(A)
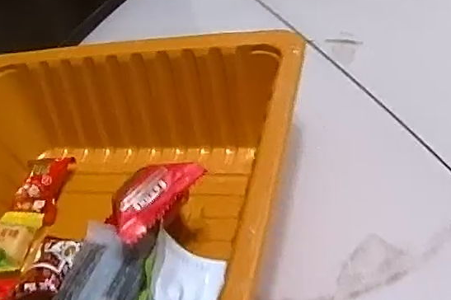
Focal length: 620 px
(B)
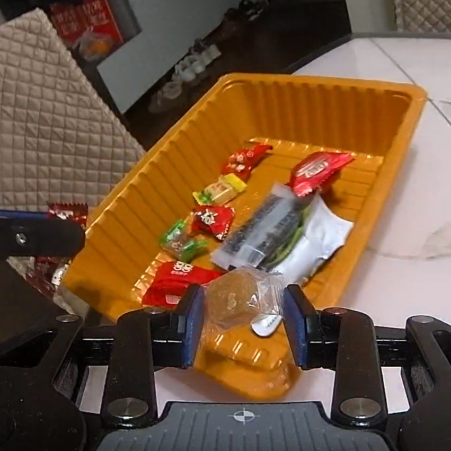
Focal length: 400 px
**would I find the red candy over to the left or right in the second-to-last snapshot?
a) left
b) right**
a

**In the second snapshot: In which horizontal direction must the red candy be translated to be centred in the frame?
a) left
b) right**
a

